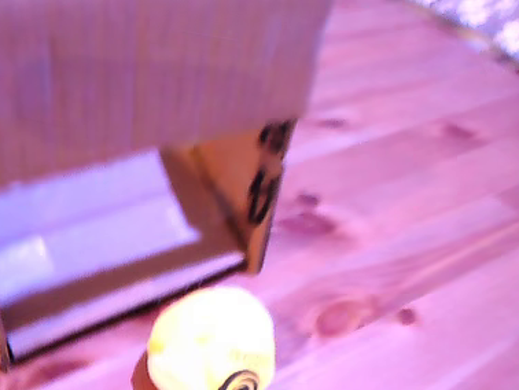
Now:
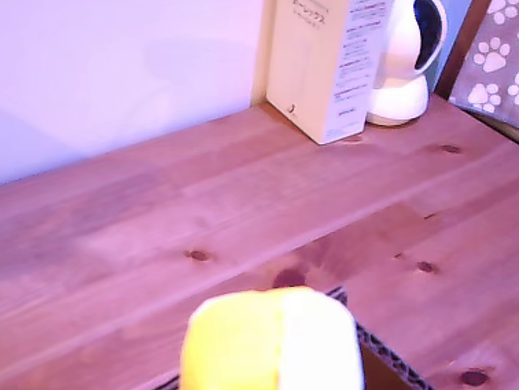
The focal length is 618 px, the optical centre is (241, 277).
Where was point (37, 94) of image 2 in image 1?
out of view
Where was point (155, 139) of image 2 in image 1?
out of view
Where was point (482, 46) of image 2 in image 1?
out of view
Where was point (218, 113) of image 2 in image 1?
out of view
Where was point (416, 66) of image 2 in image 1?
out of view
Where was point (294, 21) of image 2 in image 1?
out of view
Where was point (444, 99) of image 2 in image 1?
out of view
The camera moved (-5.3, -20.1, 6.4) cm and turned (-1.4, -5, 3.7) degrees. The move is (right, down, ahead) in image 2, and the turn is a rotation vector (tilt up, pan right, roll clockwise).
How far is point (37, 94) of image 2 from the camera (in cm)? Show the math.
Same point in image 1: out of view, so can't triangulate
Depth by eye ≈ 48.1 cm
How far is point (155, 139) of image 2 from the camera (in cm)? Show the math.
Same point in image 1: out of view, so can't triangulate
Depth by eye ≈ 56.6 cm
